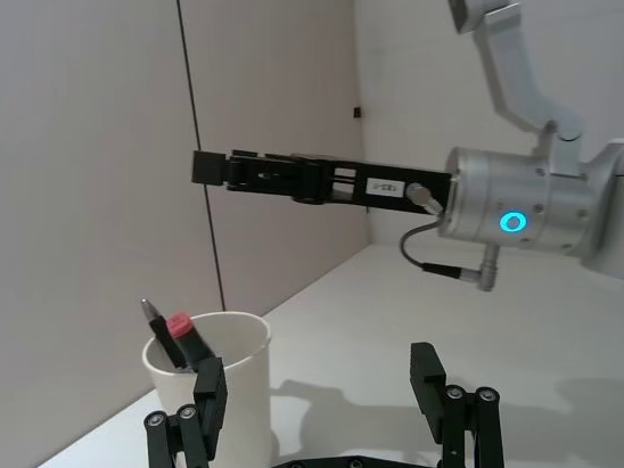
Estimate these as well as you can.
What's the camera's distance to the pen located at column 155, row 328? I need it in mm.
324 millimetres

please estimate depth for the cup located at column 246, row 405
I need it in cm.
30.0 centimetres

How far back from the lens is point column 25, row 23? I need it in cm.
33.5 centimetres

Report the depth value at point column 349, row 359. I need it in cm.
49.1 centimetres

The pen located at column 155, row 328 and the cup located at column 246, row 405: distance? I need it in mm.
87 millimetres

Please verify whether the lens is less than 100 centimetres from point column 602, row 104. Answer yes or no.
Yes

